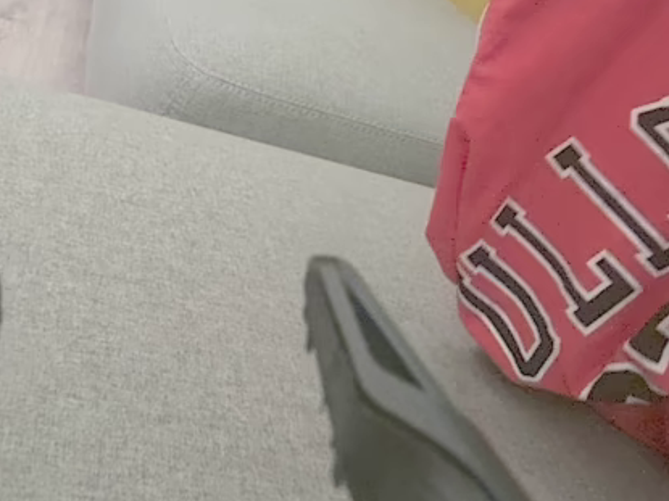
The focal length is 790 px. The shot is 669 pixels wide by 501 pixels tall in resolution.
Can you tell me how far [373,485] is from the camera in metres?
0.085

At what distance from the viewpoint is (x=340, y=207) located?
0.445 meters

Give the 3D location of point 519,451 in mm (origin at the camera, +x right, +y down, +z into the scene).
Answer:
(67, 76, 323)

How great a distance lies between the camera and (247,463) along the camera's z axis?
0.258 metres

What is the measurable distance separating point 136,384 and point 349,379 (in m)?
0.190

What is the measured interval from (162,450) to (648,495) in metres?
0.196

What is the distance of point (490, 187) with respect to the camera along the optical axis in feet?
1.037

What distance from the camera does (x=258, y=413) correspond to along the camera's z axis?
27.8 cm

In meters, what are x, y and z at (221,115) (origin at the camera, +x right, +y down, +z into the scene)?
(-0.098, -0.120, 0.690)

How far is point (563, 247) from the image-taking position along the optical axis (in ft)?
1.037

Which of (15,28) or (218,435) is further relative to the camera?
(15,28)

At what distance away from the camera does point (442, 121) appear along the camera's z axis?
78.9 centimetres

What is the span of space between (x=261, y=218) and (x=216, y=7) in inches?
18.49

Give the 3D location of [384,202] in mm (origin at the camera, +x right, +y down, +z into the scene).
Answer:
(27, -29, 481)

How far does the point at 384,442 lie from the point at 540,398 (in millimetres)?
292

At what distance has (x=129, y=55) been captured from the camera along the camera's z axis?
77.4 cm

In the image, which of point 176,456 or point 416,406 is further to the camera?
point 176,456

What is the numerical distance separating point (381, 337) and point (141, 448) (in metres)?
0.173

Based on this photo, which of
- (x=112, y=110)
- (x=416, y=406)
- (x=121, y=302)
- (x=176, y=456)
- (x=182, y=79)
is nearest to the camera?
(x=416, y=406)

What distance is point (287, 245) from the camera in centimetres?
37.9

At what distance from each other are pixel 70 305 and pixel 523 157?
0.175 m

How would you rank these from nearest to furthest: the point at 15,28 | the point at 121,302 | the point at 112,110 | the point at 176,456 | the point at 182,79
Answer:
1. the point at 176,456
2. the point at 121,302
3. the point at 112,110
4. the point at 182,79
5. the point at 15,28

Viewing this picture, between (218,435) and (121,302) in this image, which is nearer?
(218,435)
